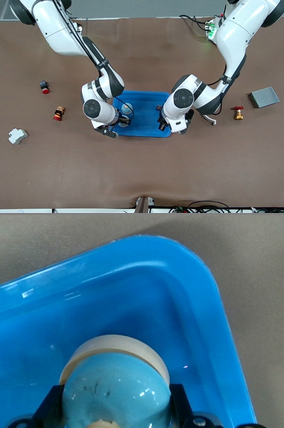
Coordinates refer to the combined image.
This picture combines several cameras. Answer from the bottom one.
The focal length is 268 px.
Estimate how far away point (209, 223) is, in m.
0.146
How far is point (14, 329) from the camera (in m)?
0.182
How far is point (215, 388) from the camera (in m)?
0.145
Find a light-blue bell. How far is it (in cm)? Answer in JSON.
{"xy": [113, 394], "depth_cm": 12.1}
